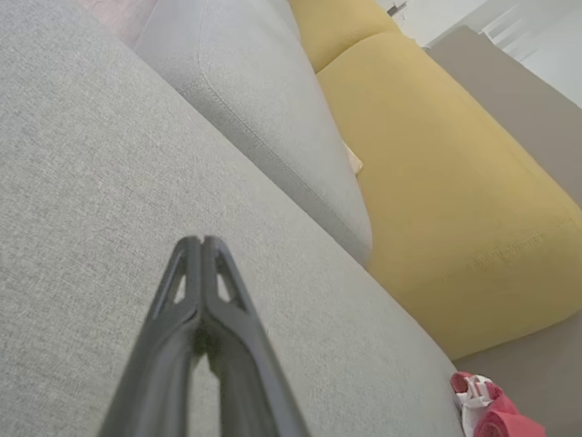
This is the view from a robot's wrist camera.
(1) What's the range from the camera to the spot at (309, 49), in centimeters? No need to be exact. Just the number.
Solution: 185
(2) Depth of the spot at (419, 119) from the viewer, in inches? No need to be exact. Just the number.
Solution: 46
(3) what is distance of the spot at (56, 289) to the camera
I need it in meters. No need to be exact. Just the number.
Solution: 0.16
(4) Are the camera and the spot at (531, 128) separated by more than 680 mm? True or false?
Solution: true
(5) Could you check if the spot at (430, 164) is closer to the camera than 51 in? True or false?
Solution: true
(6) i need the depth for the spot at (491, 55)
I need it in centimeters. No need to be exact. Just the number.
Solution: 166
